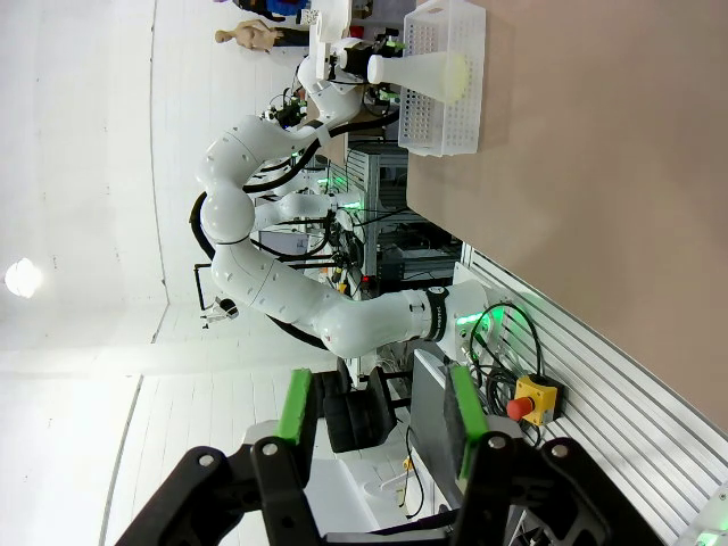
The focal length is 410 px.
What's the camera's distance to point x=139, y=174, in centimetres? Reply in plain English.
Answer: From where the picture was taken, point x=139, y=174 is about 391.2 cm away.
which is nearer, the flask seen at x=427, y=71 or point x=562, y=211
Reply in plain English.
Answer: Of the flask seen at x=427, y=71 and point x=562, y=211, the shallower in depth is point x=562, y=211.
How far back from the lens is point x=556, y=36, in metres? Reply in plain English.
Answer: The distance between the lens and point x=556, y=36 is 0.448 m.
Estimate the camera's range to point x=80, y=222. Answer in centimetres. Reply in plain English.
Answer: Point x=80, y=222 is at a depth of 376.3 cm.
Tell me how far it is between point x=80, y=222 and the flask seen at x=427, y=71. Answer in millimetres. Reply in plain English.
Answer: Measured in 3D, the distance from point x=80, y=222 to the flask seen at x=427, y=71 is 4512 mm.
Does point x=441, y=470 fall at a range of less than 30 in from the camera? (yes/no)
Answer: No
